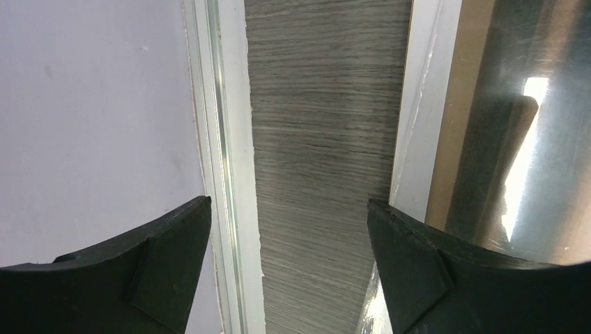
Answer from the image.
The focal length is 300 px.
How far across, left or right, is the white wall rail at (x=222, y=140) from the jaws? A rough figure will do.

left 5 cm

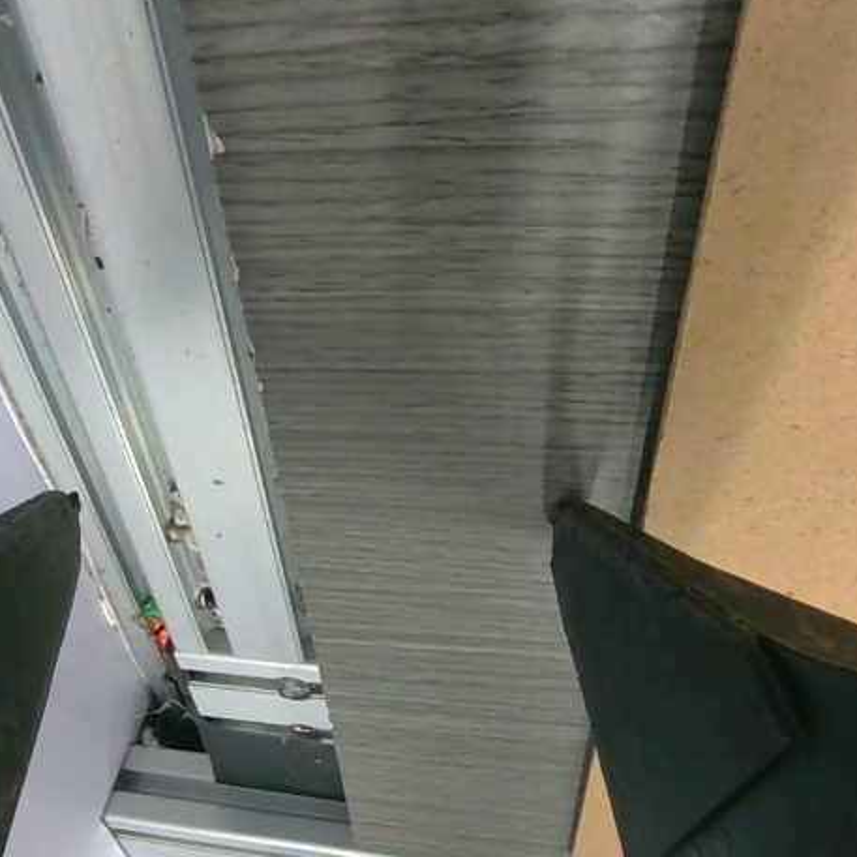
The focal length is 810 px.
How far across, left or right, is the aluminium rail at (x=98, y=201) from the jaws? A rough figure will do.

left 4 cm

